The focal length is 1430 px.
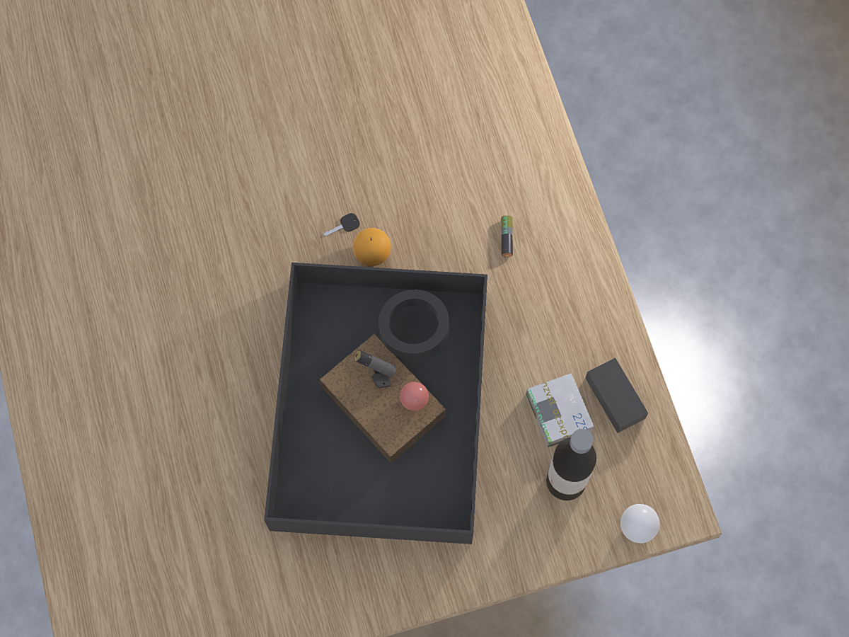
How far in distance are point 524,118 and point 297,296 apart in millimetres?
482

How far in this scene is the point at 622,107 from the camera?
10.824ft

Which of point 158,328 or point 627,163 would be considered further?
point 627,163

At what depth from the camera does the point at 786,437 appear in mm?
3025

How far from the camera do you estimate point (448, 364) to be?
2.203 meters

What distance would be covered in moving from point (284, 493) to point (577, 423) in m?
0.450

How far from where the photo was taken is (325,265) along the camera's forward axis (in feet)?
7.160

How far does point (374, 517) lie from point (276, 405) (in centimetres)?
22.0

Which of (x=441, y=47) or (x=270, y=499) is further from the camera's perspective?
(x=441, y=47)

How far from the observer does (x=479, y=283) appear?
2203 millimetres

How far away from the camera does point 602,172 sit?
127.60 inches

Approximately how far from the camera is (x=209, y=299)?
88.34 inches

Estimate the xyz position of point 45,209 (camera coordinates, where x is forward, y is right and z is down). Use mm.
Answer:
(2298, -609, -176)

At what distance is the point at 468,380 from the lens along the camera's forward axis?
2.194 metres

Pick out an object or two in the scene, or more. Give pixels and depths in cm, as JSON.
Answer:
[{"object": "box", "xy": [380, 403], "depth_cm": 214.0}, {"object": "battery", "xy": [375, 363], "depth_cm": 212.2}]

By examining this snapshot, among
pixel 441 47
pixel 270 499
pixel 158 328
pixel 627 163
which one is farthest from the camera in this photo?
pixel 627 163

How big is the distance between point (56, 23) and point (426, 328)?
32.73 inches

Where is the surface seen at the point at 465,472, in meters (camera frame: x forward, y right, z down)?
(2.144, 0.062, 0.231)
